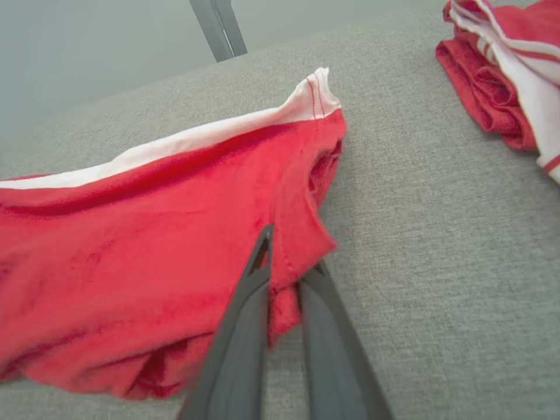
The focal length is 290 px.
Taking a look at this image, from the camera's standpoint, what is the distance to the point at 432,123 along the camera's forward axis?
0.527ft

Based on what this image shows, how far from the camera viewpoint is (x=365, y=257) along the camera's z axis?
4.96 inches

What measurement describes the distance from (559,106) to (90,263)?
0.234 meters

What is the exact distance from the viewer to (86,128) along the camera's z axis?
0.291 metres

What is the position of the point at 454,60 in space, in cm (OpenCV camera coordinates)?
(11.3, -9.7, 18.4)

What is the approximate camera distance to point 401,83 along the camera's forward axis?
0.189 meters

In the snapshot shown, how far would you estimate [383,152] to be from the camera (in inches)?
6.16

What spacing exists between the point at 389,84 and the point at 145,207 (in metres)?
0.172

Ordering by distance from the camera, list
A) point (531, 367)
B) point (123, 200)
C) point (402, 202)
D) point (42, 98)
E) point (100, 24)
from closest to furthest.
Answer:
point (531, 367), point (402, 202), point (123, 200), point (100, 24), point (42, 98)

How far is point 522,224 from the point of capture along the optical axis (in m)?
0.116

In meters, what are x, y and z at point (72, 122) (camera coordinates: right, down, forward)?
(-0.234, -0.098, 0.315)

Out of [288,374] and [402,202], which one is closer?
[288,374]

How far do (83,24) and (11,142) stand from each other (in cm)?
34.1

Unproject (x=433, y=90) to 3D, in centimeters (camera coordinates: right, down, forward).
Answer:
(9.5, -7.4, 17.8)

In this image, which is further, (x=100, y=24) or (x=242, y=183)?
(x=100, y=24)

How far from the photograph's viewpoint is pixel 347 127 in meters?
0.175

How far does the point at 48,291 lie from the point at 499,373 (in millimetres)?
191

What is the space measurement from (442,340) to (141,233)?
14.1 cm

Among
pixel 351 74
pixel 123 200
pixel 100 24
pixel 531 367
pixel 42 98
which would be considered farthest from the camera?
pixel 42 98

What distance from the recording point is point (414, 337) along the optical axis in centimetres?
10.5

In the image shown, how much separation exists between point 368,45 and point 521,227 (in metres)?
0.186

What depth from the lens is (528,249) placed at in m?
0.111

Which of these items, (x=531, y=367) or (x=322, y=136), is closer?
(x=531, y=367)
